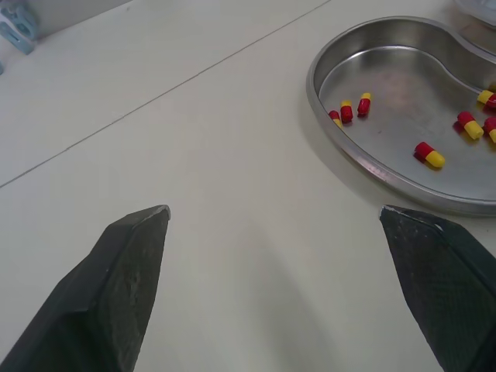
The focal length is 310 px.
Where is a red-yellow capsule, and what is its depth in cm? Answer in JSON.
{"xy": [466, 119], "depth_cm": 19.9}
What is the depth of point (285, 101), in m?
0.253
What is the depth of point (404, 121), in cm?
21.7
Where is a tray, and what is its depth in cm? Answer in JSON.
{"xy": [424, 75], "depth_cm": 23.0}
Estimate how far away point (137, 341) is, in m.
0.071
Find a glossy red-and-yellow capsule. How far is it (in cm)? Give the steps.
Location: (424, 150)
Opposite edges: (417, 145), (442, 165)
Size in the image = sqrt((442 - 417)**2 + (165 - 145)**2) = 32 px
True size ~ 2.0 cm
Depth = focal length * true size / size in the image = 310 * 2.0 / 32 = 19.4 cm
